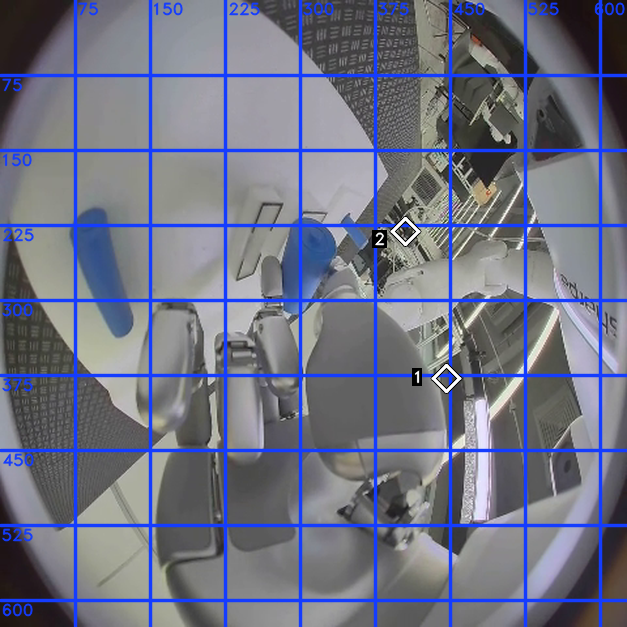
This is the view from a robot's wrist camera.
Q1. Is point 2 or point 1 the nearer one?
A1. point 2

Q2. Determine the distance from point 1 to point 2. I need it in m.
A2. 2.70 m

